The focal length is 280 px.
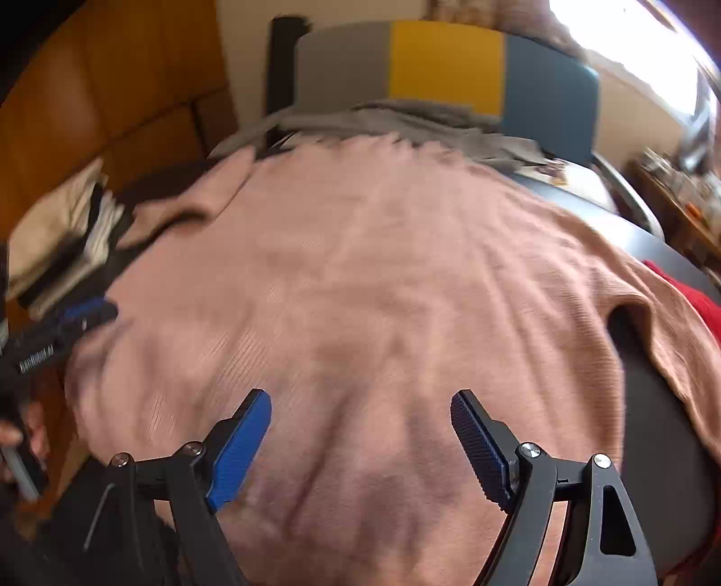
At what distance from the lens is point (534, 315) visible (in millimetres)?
184

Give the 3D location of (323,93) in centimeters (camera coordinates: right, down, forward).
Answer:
(-12.9, -79.6, 75.8)

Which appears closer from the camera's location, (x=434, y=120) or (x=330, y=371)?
(x=330, y=371)

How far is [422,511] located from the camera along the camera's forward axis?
0.380 ft

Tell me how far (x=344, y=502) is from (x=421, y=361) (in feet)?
0.310

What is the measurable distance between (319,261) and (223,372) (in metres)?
0.115

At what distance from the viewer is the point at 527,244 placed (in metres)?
0.233

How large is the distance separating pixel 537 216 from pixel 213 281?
35.6 cm

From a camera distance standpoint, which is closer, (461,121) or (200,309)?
(200,309)

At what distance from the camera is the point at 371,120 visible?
0.659 m

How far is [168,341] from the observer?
180 millimetres

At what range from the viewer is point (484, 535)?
104 mm

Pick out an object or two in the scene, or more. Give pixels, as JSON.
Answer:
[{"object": "red cloth", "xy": [694, 302]}]

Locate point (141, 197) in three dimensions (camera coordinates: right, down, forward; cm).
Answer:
(-47.7, -25.6, 42.6)

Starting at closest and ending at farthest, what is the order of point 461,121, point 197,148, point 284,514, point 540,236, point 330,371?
1. point 284,514
2. point 330,371
3. point 540,236
4. point 461,121
5. point 197,148

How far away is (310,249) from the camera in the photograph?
23.2 cm

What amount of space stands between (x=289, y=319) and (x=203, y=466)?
0.134 meters

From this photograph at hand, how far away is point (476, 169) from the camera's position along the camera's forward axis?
12.55 inches
